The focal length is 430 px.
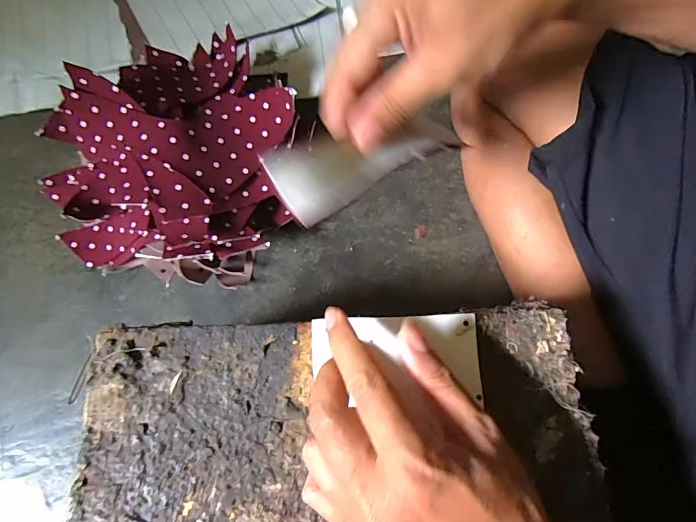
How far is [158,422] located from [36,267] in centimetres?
32.1

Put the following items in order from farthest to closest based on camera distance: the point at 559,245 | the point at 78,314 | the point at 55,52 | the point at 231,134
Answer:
the point at 55,52, the point at 78,314, the point at 231,134, the point at 559,245

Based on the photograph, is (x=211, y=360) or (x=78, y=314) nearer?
(x=211, y=360)

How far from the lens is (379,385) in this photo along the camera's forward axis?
207mm

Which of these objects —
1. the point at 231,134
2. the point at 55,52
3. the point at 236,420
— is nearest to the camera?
the point at 236,420

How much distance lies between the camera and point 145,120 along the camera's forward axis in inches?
15.04

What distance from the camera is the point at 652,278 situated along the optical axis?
329mm

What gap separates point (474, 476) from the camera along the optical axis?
0.619 ft

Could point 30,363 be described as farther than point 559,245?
Yes

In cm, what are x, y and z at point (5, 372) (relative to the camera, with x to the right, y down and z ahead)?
(-34.9, 11.4, 43.6)

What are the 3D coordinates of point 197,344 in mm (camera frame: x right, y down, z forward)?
(-94, 52, 269)

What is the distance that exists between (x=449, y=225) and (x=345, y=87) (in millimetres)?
268

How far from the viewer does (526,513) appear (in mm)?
193

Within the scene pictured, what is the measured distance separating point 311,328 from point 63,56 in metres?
0.516

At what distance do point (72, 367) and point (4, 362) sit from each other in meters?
0.072

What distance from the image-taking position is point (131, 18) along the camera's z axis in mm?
537

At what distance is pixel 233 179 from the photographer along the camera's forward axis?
39.8 cm

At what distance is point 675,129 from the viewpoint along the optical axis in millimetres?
320

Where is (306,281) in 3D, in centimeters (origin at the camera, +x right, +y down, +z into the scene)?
(-4.4, 2.1, 45.5)

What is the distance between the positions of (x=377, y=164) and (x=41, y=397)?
1.359 feet

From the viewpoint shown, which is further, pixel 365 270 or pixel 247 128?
pixel 365 270

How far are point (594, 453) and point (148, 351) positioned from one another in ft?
0.891

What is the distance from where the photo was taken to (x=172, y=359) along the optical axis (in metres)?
0.266
